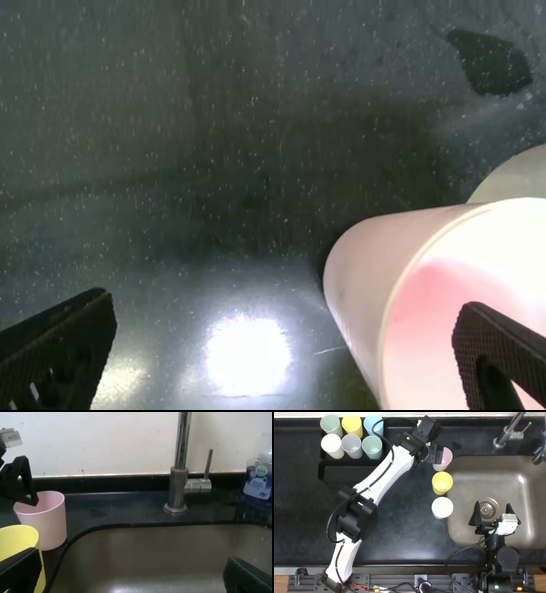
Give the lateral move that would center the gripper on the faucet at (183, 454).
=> right by 3.6 inches
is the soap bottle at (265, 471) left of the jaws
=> nope
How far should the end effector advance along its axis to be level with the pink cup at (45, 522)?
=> 6.5 inches
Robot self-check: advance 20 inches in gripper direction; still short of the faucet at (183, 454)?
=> nope
